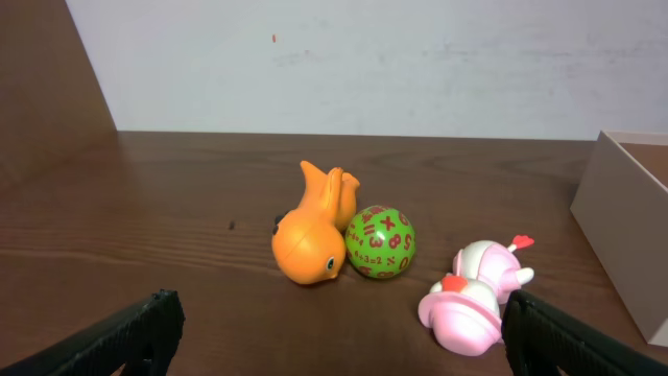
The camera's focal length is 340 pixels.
- To get the tool pointing straight at the pink-and-white toy at pixel (457,309), which way do I go and by how much in cm?
- right 8.8 centimeters; down 11.5 centimeters
- fingertips—the green ball distance in cm?
- about 20.4 centimeters
- how far do the fingers have to go forward to get to the orange toy at pixel (307,241)
[cm]
- about 17.4 centimeters
- The pink-and-white toy at pixel (457,309) — how far ahead of the fingertips along the approach axis in cm?
- about 11.1 centimeters
- Lateral offset, tool tip to the orange toy at pixel (307,241) in cm?
- left 2.5 centimeters
